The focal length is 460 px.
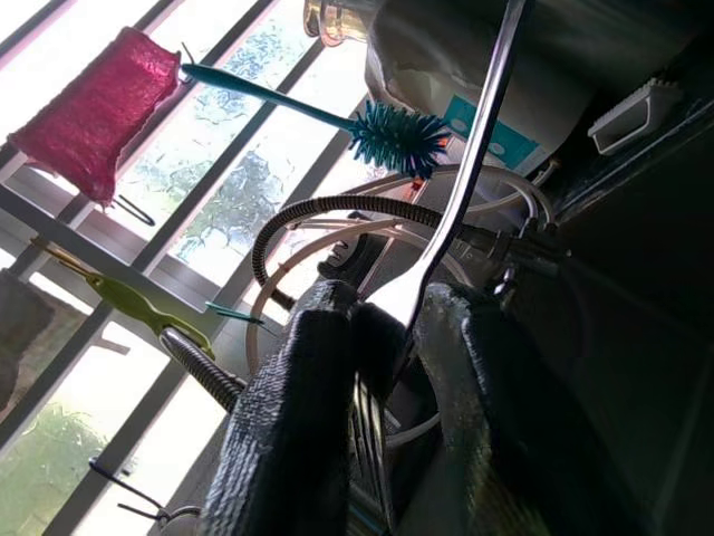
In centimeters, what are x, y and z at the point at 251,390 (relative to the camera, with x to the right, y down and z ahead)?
(-1.6, 1.8, 6.5)

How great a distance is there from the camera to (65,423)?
49.5 centimetres

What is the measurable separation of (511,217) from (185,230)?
1.328ft

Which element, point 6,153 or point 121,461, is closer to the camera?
point 121,461

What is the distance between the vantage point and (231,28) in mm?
613

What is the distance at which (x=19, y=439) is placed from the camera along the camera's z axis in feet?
1.588

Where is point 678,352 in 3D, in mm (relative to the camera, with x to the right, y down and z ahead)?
(322, 86, 450)

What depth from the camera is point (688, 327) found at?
1.457 ft

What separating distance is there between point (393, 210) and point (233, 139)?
28.6cm

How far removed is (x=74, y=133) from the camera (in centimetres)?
54.5

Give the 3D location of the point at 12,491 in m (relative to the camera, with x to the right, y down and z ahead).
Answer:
(-0.363, 0.234, 0.467)

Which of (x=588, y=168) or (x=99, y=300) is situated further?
(x=99, y=300)

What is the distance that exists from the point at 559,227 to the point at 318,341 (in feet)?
1.374

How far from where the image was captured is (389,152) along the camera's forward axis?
0.397 m

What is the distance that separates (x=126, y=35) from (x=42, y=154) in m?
0.193

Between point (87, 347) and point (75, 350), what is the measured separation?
0.015 meters

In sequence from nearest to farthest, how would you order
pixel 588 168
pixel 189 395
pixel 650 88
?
1. pixel 650 88
2. pixel 588 168
3. pixel 189 395

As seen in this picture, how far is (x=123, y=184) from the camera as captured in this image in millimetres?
556

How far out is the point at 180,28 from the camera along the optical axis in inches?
24.02

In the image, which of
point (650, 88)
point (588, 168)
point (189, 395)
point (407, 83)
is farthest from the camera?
point (189, 395)

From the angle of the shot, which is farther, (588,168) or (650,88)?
(588,168)

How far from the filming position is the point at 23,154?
21.17 inches

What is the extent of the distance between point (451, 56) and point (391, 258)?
8.70 inches
